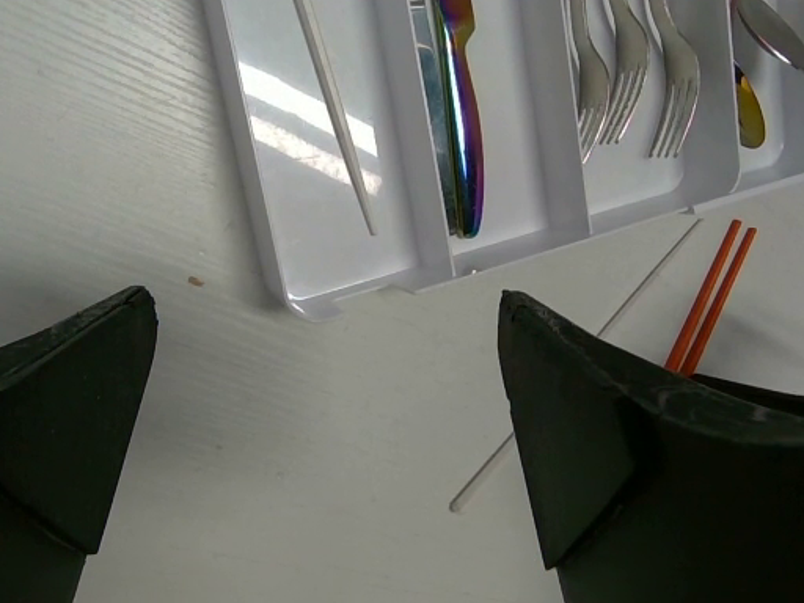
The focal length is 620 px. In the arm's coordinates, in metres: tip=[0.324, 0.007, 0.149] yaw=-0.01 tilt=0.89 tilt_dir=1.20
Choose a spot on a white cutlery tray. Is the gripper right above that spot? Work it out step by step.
White cutlery tray: at (272, 165)
Where the gripper would land: (214, 252)
Gap right in the image ≈ 0.026 m
Gap up in the image ≈ 0.039 m
Image right, in the arm's axes = (cos(yaw), sin(yaw)) = (cos(-0.01), sin(-0.01)) = (1.000, -0.010)
Image up, in the arm's axes = (-sin(yaw), cos(yaw)) = (0.010, 1.000)
Move = gap right × image right + gap up × image up = 0.026 × (1.000, -0.010) + 0.039 × (0.010, 1.000) = (0.026, 0.039) m
Goal = tip + move = (0.324, 0.007) + (0.026, 0.039) = (0.350, 0.046) m
Length of the move = √(0.026² + 0.039²) = 0.047 m
Lined up (within 0.02 m)? 0.047 ≥ 0.02, so no
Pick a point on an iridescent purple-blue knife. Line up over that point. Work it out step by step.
Iridescent purple-blue knife: at (454, 87)
Where the gripper would land: (214, 252)
Gap right in the image ≈ 0.115 m
Gap up in the image ≈ 0.078 m
Image right, in the arm's axes = (cos(yaw), sin(yaw)) = (cos(-0.01), sin(-0.01)) = (1.000, -0.010)
Image up, in the arm's axes = (-sin(yaw), cos(yaw)) = (0.010, 1.000)
Move = gap right × image right + gap up × image up = 0.115 × (1.000, -0.010) + 0.078 × (0.010, 1.000) = (0.116, 0.077) m
Goal = tip + move = (0.324, 0.007) + (0.116, 0.077) = (0.440, 0.084) m
Length of the move = √(0.116² + 0.077²) = 0.139 m
Already lined up (within 0.02 m)? 0.139 ≥ 0.02, so no
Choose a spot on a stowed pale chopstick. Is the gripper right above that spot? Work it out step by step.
Stowed pale chopstick: at (313, 46)
Where the gripper would land: (214, 252)
Gap right in the image ≈ 0.044 m
Gap up in the image ≈ 0.093 m
Image right, in the arm's axes = (cos(yaw), sin(yaw)) = (cos(-0.01), sin(-0.01)) = (1.000, -0.010)
Image up, in the arm's axes = (-sin(yaw), cos(yaw)) = (0.010, 1.000)
Move = gap right × image right + gap up × image up = 0.044 × (1.000, -0.010) + 0.093 × (0.010, 1.000) = (0.045, 0.093) m
Goal = tip + move = (0.324, 0.007) + (0.045, 0.093) = (0.369, 0.100) m
Length of the move = √(0.045² + 0.093²) = 0.103 m
Lined up (within 0.02 m)? 0.103 ≥ 0.02, so no
